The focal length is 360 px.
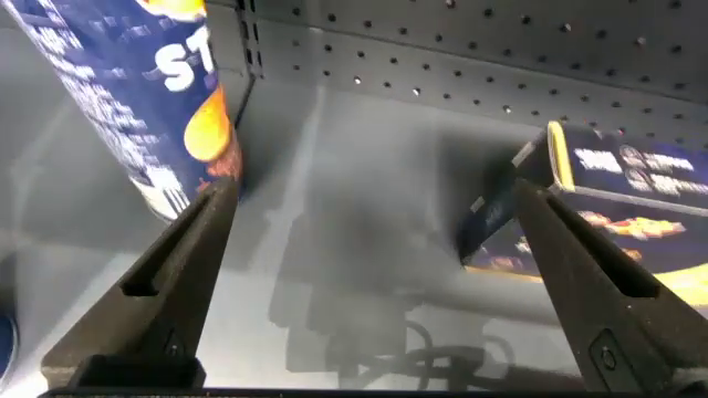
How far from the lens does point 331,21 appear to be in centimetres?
24.8

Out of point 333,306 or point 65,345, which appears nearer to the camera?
point 65,345

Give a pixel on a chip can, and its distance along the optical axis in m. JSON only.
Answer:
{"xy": [143, 100], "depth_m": 0.131}

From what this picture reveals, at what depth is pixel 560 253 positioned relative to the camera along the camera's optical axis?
95 mm

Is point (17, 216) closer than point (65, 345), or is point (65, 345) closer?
point (65, 345)

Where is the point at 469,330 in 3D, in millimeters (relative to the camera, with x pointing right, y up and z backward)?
(70, -79, -216)

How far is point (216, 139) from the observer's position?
174 mm

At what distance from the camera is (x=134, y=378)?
62 millimetres

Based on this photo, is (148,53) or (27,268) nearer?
(148,53)

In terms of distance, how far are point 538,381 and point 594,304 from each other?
160 mm

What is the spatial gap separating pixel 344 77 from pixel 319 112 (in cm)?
3.4

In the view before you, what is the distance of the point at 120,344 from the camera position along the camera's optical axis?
63mm

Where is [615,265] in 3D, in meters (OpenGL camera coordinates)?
(0.061, -0.016, -0.083)

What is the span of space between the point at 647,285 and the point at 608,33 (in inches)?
8.35

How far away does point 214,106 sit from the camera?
0.160 meters

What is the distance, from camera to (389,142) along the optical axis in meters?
0.279

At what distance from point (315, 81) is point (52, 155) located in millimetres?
204

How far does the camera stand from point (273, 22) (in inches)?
10.06

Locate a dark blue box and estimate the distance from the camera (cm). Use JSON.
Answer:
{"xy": [618, 210], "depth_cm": 15.4}
